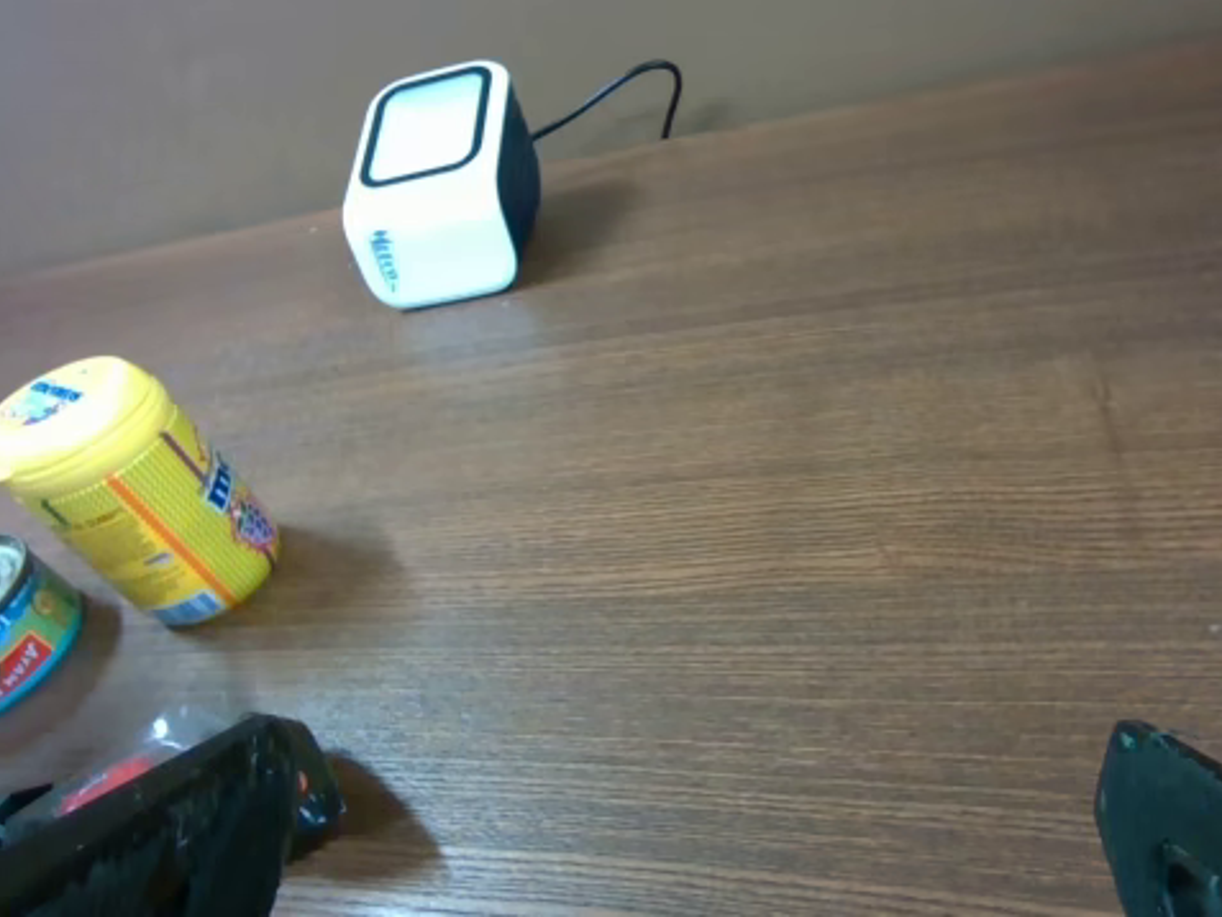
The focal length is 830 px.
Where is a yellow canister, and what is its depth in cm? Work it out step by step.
Pixel: (96, 452)
Opposite edges: (79, 553), (191, 420)
Apparent size = sqrt((191 - 79)^2 + (553 - 420)^2) = 174 px
Physical size: about 5.8 cm
Distance = focal length * physical size / apparent size = 830 * 5.8 / 174 = 27.7 cm
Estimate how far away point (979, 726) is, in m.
0.214
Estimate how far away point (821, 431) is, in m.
0.312
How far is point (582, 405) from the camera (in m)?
0.359
